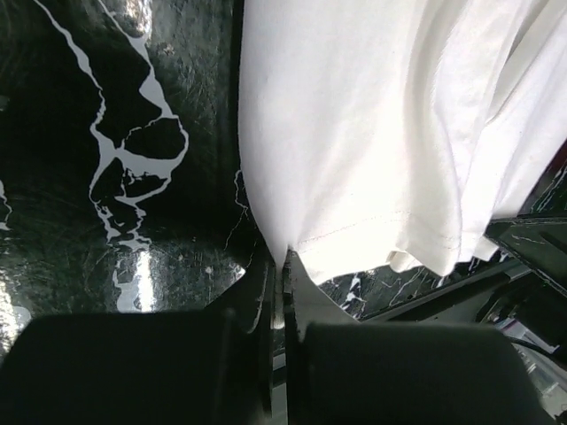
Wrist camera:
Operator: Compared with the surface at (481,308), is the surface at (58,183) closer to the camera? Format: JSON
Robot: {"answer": true}
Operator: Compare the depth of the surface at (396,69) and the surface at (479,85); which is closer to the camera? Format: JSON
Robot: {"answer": "surface at (396,69)"}
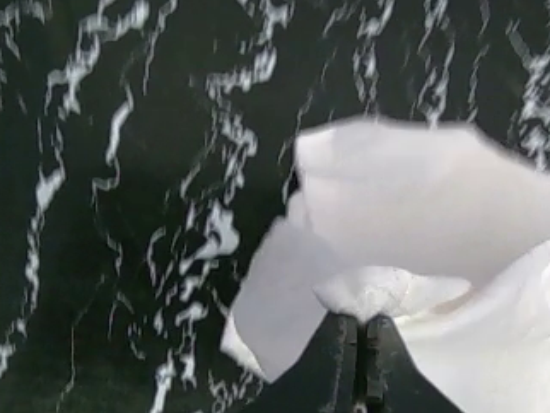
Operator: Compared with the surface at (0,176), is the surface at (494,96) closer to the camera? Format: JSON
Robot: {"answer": false}
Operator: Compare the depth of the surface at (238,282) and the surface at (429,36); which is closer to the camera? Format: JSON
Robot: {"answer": "surface at (238,282)"}
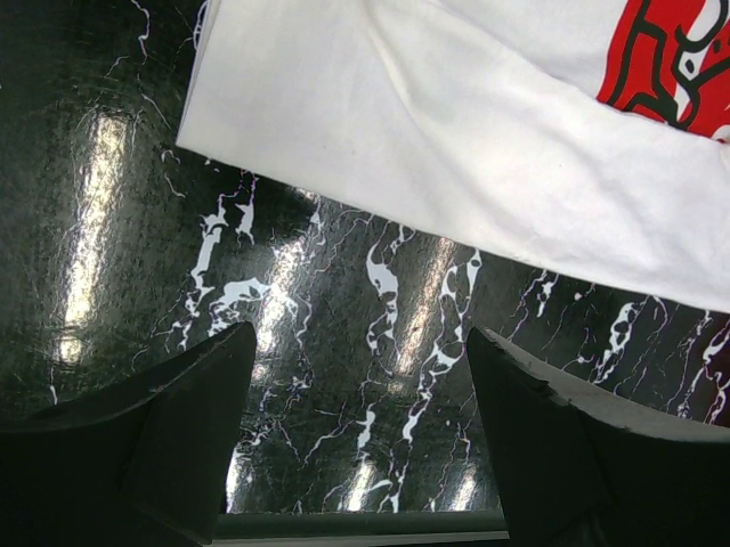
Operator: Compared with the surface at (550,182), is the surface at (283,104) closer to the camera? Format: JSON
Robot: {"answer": true}
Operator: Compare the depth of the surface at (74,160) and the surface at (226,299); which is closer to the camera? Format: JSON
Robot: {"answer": "surface at (74,160)"}
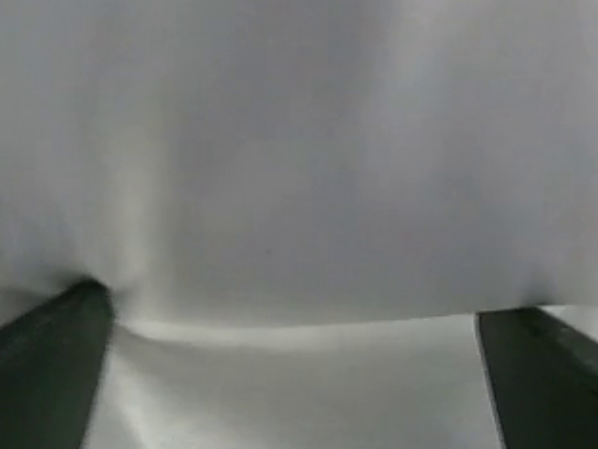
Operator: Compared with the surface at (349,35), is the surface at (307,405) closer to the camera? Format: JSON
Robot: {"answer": false}
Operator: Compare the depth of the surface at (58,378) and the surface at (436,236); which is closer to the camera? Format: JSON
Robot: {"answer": "surface at (58,378)"}
